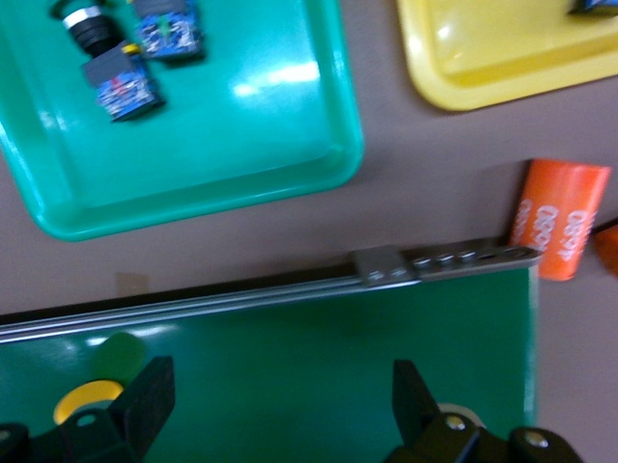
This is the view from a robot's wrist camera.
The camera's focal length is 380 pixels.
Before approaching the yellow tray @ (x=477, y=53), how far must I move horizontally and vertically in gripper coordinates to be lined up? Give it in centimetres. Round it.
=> Right: 13 centimetres / up: 17 centimetres
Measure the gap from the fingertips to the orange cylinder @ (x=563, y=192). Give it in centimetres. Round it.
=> 22 centimetres
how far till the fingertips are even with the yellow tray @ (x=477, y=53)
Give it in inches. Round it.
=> 4 inches
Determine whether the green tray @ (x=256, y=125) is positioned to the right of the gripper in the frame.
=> Nope
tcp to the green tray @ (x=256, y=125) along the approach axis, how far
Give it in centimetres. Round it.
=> 13 centimetres
